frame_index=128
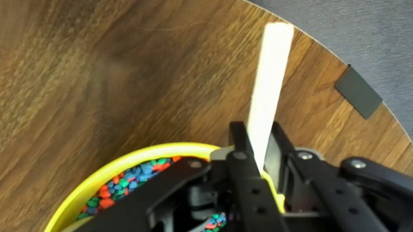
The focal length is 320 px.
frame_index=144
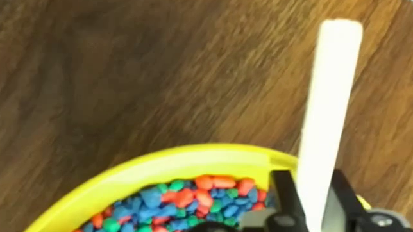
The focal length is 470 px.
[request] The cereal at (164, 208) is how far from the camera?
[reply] Approx. 18.4 centimetres.
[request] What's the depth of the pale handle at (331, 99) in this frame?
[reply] Approx. 14.1 centimetres.
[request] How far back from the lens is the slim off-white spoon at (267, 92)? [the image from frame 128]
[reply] Approx. 14.6 centimetres.
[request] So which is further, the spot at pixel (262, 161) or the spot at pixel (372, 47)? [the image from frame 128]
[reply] The spot at pixel (372, 47).
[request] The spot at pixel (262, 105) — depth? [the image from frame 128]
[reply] Approx. 14.9 centimetres.
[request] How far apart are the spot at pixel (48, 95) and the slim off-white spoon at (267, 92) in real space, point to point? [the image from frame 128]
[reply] Approx. 17.2 centimetres.
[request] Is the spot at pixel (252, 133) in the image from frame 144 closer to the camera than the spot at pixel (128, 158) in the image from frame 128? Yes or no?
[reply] No.
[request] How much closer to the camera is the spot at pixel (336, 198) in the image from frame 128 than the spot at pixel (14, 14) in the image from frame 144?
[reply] 11.9 centimetres.
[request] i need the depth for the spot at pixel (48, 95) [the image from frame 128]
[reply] Approx. 23.6 centimetres.
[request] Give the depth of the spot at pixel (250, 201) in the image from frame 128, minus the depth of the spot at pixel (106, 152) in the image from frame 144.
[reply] -12.7 centimetres.
